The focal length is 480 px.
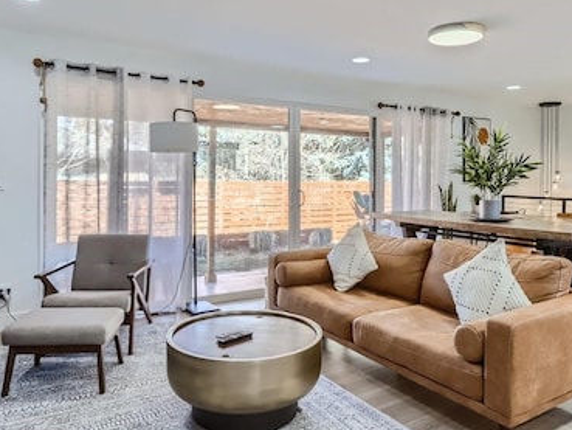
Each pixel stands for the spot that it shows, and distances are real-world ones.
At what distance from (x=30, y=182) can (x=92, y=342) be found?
176 cm

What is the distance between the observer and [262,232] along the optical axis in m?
5.18

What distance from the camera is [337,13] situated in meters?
3.22

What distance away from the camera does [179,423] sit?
2485 millimetres

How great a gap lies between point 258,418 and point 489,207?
92.9 inches

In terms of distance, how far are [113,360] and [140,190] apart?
1527 mm

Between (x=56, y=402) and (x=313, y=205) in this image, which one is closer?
(x=56, y=402)

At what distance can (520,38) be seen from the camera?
12.3ft

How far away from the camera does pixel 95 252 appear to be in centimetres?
376

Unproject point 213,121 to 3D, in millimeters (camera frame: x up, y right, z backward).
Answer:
(942, -731, -4810)

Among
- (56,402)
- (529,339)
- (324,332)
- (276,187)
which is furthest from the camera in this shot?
(276,187)

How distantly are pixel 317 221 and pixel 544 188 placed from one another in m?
4.21

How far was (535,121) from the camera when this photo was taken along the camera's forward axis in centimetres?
732

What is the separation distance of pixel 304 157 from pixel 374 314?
2685 millimetres

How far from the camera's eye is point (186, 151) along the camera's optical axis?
3.95m

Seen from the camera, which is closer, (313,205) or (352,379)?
(352,379)

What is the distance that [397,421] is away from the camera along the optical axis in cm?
251

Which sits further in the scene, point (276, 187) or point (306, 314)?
point (276, 187)

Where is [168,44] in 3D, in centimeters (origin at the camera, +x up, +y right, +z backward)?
(147, -101, -407)

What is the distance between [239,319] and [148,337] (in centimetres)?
116

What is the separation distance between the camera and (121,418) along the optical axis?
253 cm

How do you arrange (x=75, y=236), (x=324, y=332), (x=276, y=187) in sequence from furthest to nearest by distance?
(x=276, y=187) → (x=75, y=236) → (x=324, y=332)

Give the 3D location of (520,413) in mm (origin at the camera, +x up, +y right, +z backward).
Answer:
(-852, 1013, -2155)
